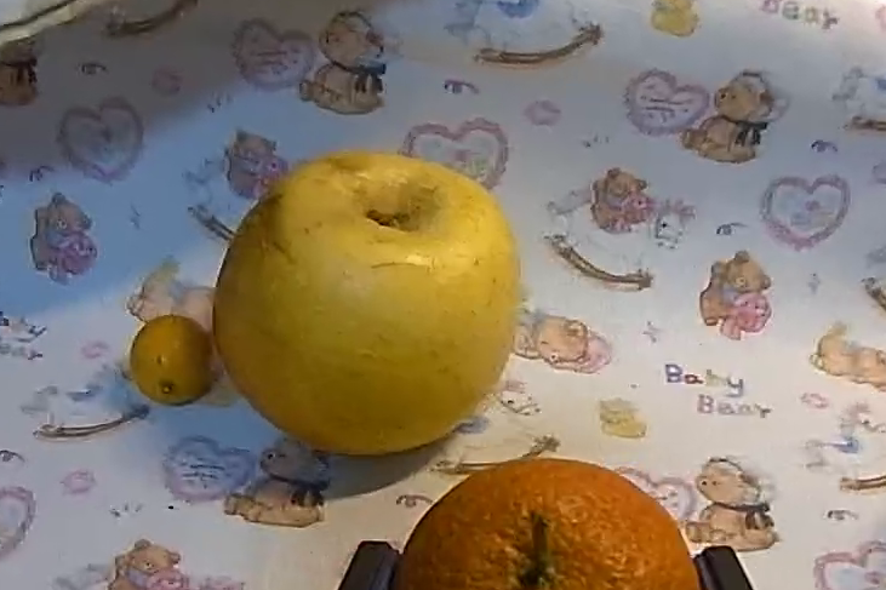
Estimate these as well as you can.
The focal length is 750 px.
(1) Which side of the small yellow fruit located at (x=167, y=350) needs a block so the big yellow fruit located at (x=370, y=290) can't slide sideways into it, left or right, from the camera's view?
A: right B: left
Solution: A
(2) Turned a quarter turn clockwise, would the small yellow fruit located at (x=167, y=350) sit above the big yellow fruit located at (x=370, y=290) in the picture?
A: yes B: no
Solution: A
